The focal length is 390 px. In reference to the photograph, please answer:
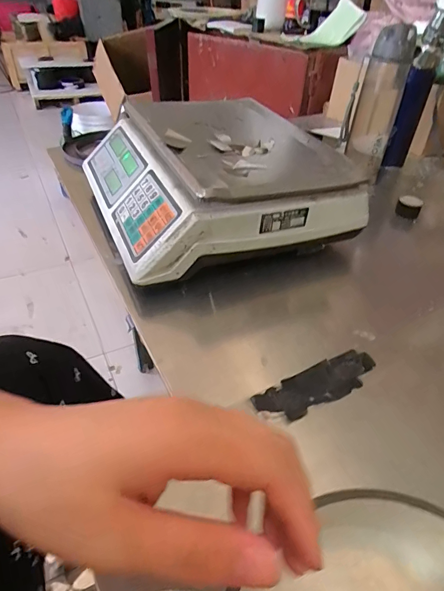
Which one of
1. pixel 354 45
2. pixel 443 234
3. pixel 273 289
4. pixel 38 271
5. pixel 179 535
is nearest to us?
pixel 179 535

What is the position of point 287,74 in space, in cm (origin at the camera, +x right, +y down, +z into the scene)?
(17.3, -58.9, 103.1)

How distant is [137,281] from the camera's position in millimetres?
432

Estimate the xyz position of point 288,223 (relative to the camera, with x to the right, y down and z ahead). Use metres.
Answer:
(0.081, -0.087, 0.469)

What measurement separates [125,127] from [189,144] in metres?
0.17

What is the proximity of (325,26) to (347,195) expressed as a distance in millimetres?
837

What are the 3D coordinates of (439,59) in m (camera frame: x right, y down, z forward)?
(0.386, -0.421, 0.688)

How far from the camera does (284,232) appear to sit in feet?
1.56

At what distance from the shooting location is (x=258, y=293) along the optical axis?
513 millimetres

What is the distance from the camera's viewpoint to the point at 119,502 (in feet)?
0.45

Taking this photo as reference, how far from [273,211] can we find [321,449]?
260mm

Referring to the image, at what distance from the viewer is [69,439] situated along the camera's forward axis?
15.3 centimetres

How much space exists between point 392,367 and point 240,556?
0.30 meters

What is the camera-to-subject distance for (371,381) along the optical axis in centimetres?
37.0

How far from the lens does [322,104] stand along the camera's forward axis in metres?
1.06

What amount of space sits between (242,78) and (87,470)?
1.43 metres

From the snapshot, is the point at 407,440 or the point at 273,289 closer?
the point at 407,440

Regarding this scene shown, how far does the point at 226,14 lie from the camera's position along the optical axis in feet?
4.72

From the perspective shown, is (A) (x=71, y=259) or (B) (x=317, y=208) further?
(A) (x=71, y=259)

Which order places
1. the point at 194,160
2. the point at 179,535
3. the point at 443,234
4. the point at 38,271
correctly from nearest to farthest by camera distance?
the point at 179,535 < the point at 194,160 < the point at 443,234 < the point at 38,271

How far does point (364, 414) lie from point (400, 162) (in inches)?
25.35

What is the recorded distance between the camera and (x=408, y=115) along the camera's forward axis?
74.0 cm

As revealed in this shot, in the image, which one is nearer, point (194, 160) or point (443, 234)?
point (194, 160)
